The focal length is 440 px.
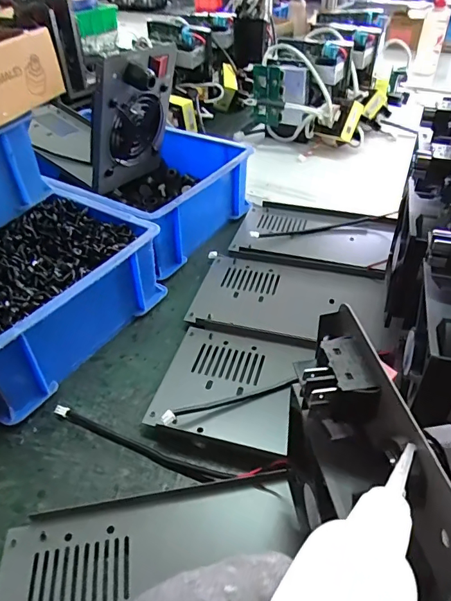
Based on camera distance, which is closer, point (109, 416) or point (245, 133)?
point (109, 416)

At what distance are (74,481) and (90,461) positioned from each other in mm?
17

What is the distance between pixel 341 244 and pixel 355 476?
1.247 feet

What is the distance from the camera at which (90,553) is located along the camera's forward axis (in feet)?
0.884

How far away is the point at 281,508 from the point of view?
0.287m

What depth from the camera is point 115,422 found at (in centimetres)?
35.2

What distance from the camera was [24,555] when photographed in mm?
270

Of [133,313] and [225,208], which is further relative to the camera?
[225,208]

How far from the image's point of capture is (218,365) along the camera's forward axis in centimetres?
38.4

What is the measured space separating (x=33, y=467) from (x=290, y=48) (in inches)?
28.46

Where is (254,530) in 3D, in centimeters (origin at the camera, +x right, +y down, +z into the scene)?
(1.8, 14.5, 28.0)

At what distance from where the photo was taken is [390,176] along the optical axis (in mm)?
793

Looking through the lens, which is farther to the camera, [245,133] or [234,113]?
[234,113]

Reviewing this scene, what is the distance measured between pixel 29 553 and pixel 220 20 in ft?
3.289

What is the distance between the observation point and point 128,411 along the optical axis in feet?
1.183

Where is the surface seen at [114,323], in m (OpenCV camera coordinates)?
(-0.107, 0.022, 0.424)

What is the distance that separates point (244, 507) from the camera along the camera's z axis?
288mm

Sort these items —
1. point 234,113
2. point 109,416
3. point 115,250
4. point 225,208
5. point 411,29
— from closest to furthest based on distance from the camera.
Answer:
point 109,416 → point 115,250 → point 225,208 → point 234,113 → point 411,29

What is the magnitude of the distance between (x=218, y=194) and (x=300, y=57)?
35.6cm

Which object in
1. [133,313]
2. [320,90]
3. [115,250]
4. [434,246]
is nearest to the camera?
[434,246]

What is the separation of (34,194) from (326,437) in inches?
14.87

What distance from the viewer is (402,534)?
0.397 feet

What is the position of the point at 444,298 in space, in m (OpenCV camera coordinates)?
(0.129, -0.001, 0.261)
